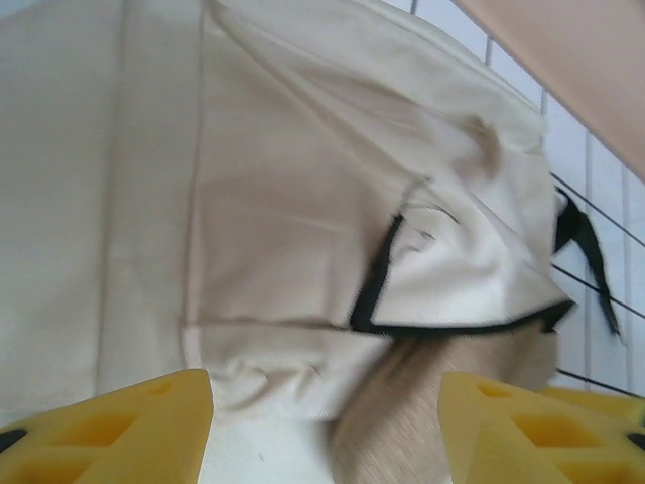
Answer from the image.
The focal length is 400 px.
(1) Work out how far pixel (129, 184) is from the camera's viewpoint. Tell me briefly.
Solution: I'd say 19.0 cm.
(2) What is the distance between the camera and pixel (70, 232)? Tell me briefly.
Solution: Around 17.6 cm.
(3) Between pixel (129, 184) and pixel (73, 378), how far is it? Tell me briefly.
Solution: roughly 9.0 cm
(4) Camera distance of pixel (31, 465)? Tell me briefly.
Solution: Estimated at 5.9 cm.
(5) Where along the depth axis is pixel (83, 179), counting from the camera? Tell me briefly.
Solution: Roughly 18.1 cm from the viewpoint.
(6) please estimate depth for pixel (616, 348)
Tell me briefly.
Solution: I'd say 44.7 cm.
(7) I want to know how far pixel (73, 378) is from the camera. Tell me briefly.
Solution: 16.9 cm.
